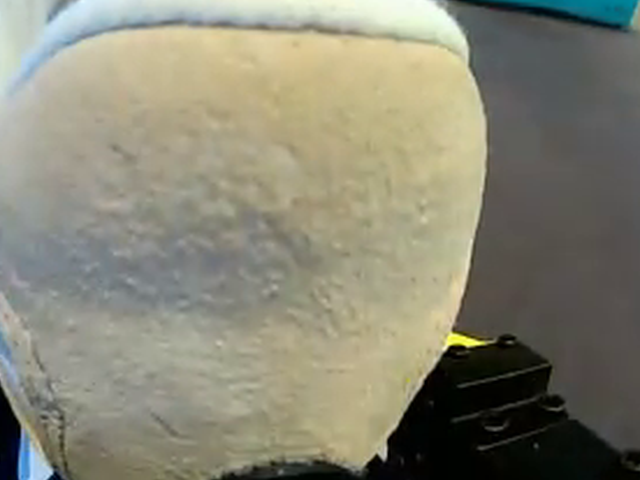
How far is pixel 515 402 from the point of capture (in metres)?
0.083

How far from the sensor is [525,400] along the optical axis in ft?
0.275

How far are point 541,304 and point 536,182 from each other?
7.5 cm

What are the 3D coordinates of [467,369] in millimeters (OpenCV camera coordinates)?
(28, 24, 86)

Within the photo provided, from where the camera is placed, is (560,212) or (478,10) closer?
(560,212)

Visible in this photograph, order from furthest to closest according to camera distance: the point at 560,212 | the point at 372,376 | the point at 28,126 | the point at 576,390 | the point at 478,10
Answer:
the point at 478,10, the point at 560,212, the point at 576,390, the point at 372,376, the point at 28,126

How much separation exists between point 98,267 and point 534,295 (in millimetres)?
175

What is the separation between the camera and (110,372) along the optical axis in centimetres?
5.3

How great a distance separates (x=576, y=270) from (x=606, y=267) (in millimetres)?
21

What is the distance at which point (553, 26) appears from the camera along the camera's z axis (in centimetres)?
38.8

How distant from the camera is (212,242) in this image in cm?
4.9

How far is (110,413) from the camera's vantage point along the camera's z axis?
54mm

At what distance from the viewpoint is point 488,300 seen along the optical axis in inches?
6.95

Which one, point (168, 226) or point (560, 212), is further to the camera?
point (560, 212)

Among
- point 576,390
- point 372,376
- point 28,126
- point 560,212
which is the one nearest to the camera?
point 28,126

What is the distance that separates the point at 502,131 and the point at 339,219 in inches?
9.05

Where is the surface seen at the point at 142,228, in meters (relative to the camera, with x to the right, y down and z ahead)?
(-0.018, -0.001, 0.047)

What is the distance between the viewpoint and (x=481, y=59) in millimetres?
305

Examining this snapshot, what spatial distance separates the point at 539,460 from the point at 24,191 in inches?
3.19

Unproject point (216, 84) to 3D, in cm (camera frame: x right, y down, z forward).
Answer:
(-0.9, -1.4, 4.3)

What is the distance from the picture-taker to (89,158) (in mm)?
43

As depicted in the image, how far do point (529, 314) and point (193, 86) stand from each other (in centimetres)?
16.9
